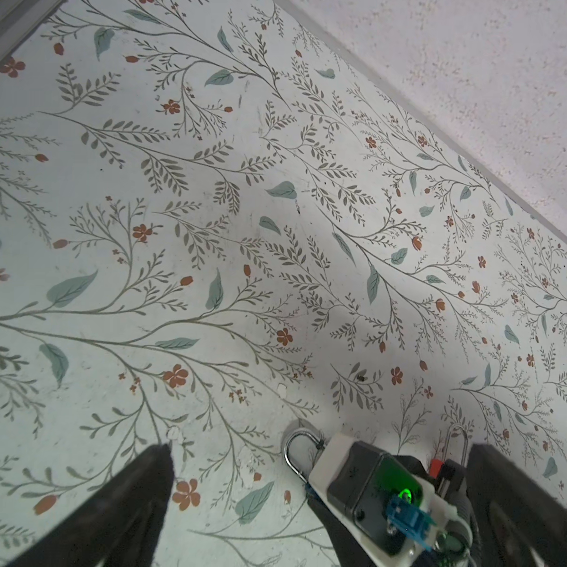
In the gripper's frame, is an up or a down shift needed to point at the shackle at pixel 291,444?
For pointing at the shackle at pixel 291,444, the required vertical shift in the tool frame is down.
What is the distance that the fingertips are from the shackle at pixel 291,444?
Measured from the fingertips, the shackle at pixel 291,444 is 7.4 in away.
